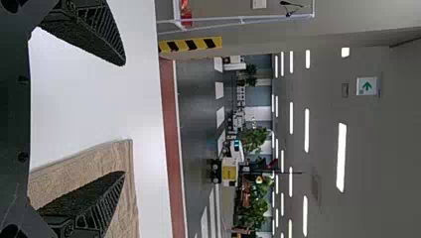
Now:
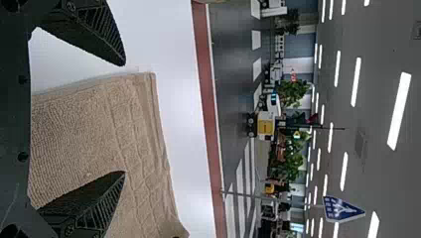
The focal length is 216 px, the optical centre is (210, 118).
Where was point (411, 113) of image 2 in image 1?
[351, 158]
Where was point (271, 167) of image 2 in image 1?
[237, 214]
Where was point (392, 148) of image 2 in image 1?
[341, 190]
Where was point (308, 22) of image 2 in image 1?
[264, 76]
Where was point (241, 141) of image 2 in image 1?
[206, 188]
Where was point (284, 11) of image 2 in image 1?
[243, 66]
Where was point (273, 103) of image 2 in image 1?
[236, 149]
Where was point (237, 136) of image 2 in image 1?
[202, 183]
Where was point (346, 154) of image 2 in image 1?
[305, 197]
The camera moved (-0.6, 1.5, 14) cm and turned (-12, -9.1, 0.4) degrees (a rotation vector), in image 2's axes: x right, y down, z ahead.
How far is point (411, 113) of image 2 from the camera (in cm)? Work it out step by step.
Match in image 1: (351, 158)
Lens distortion: small
With the camera's turn undone = (351, 158) rotated by (12, 9.1, -0.4) degrees = (403, 113)
Disparity in x = 403 − 411 = -8 px, too small to triangulate
Depth by eye ≈ 308.9 cm
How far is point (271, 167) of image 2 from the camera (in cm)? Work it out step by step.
Match in image 1: (237, 214)
Lens distortion: small
With the camera's turn undone = (237, 214) rotated by (12, 9.1, -0.4) degrees = (270, 166)
Disparity in x = 270 − 271 = -1 px, too small to triangulate
Depth by eye ≈ 1052.9 cm
